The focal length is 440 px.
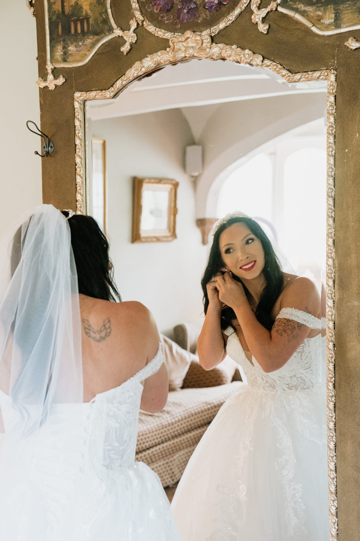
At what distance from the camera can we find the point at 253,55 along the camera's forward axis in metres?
1.57

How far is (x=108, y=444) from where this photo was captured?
1300 millimetres

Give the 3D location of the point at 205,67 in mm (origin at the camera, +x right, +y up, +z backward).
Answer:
(95, 758, -1650)

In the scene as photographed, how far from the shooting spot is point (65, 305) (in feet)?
4.03

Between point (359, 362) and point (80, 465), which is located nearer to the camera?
point (80, 465)

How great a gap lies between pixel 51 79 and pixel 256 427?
1.63 m

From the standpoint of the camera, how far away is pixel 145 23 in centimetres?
170

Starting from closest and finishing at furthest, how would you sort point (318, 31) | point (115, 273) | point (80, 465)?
1. point (80, 465)
2. point (318, 31)
3. point (115, 273)

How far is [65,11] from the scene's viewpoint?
1812 mm

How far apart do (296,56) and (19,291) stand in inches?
47.5

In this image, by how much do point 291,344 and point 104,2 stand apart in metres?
1.50

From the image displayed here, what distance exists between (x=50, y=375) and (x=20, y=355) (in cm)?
10

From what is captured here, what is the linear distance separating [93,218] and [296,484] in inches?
45.1

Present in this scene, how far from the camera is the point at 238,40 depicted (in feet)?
5.21

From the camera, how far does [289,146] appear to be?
62.0 inches

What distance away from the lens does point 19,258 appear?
4.26 ft

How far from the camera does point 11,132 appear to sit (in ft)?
7.02

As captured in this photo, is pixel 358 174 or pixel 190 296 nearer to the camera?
pixel 358 174

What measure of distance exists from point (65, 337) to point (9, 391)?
0.24 meters

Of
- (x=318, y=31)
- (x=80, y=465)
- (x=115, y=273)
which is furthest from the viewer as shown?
(x=115, y=273)

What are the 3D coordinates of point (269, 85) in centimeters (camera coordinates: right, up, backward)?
(32, 67, -160)

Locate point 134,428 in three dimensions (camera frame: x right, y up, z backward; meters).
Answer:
(-0.14, -0.48, -1.35)
